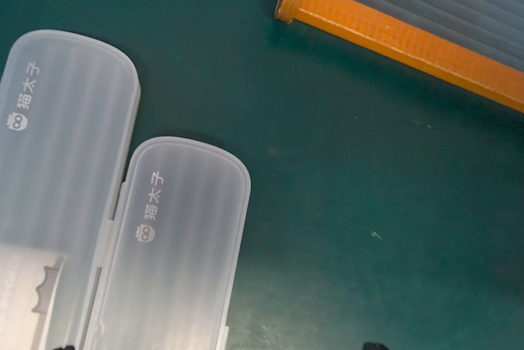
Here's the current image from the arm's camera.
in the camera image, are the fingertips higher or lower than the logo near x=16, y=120 lower
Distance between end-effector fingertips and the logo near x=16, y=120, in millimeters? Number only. 156
